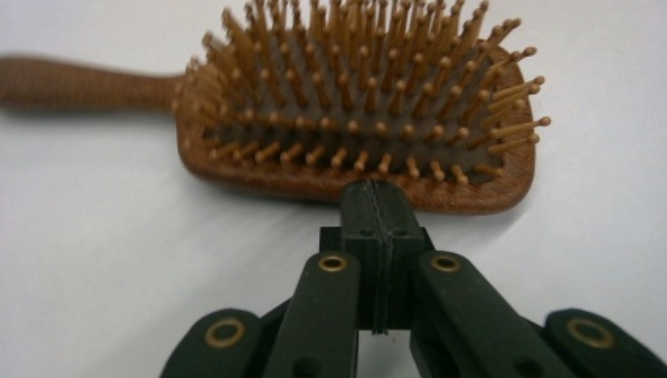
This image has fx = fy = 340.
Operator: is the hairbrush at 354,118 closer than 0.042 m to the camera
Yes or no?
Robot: no
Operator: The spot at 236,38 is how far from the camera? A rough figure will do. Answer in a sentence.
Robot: The camera is separated from the spot at 236,38 by 0.11 m.
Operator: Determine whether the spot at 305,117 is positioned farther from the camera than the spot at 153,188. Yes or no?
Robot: no
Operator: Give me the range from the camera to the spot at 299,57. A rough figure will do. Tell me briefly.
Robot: The spot at 299,57 is at a depth of 0.11 m.
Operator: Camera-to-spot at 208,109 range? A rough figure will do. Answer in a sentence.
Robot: The distance between the lens and the spot at 208,109 is 0.11 m.
